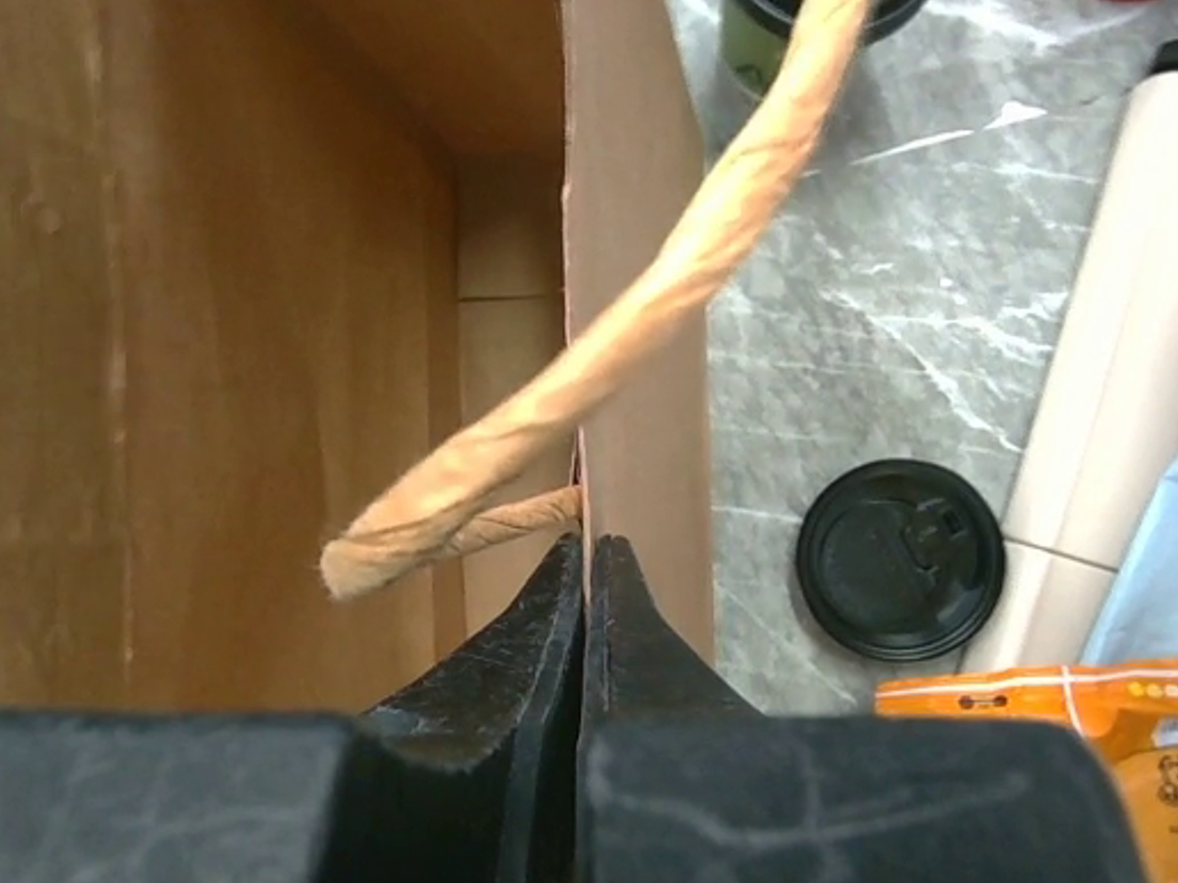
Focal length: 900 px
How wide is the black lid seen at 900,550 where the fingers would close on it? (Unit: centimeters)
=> 9 centimeters.
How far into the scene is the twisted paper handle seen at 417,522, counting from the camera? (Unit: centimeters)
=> 10 centimeters.
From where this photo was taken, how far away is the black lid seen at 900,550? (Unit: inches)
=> 16 inches.
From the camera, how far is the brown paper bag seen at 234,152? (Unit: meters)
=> 0.21 meters.
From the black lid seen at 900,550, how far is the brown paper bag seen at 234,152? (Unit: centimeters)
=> 32 centimeters.
